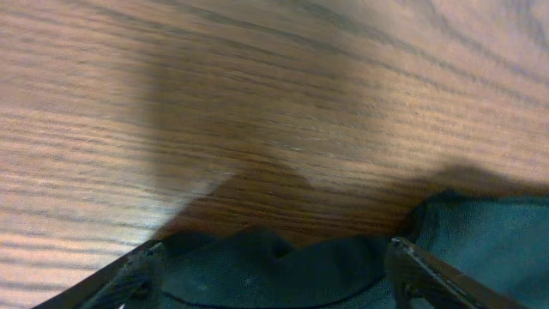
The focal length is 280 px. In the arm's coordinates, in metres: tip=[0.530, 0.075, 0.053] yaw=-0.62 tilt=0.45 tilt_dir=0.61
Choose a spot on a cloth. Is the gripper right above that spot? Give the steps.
Cloth: pixel (283, 275)
Spot straight below the gripper: (257, 211)
Offset right in the picture: about 0.012 m
Offset up in the picture: about -0.028 m
Picture right, in the arm's axes = (cos(yaw), sin(yaw)) = (cos(-0.62), sin(-0.62)) = (0.814, -0.581)
Picture up, in the arm's axes = (-sin(yaw), cos(yaw)) = (0.581, 0.814)
Move = offset right * picture right + offset up * picture up = 0.012 * (0.814, -0.581) + (-0.028) * (0.581, 0.814) = (-0.006, -0.030) m
New position = tip + move = (0.530, 0.075) + (-0.006, -0.030) = (0.524, 0.045) m
Length of the move = sqrt((-0.006)^2 + (-0.030)^2) = 0.031 m
Lined up (within 0.02 m)? 0.031 >= 0.02, so no
